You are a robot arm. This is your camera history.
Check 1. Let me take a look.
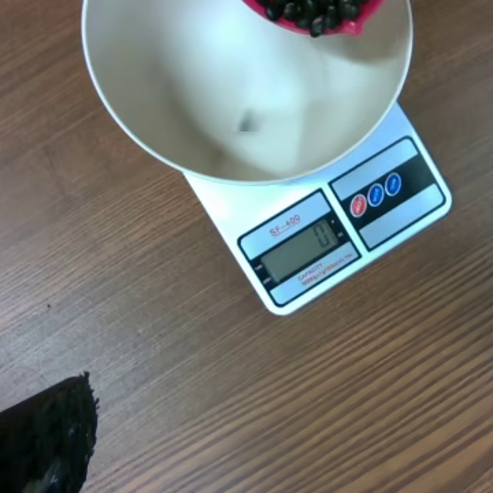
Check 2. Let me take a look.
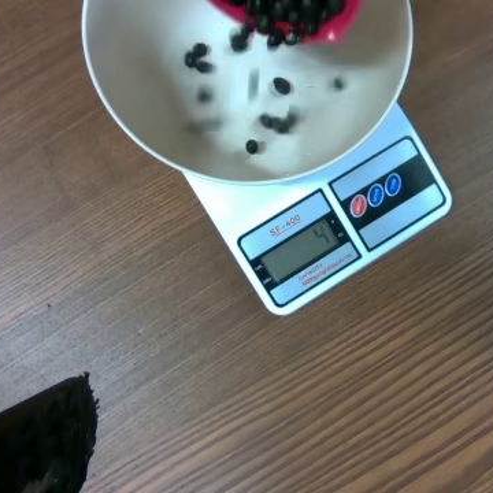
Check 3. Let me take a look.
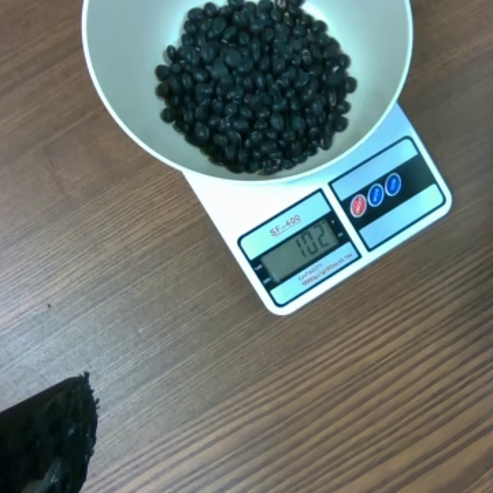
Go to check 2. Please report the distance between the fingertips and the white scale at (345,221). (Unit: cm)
21.9
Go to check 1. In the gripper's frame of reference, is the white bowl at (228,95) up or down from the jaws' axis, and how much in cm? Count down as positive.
-3.3
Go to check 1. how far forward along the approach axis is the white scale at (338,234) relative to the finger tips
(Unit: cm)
20.8
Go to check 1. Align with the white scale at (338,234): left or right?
right
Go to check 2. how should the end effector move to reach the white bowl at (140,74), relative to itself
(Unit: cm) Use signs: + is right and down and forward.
-10.1, -4.9, 20.9
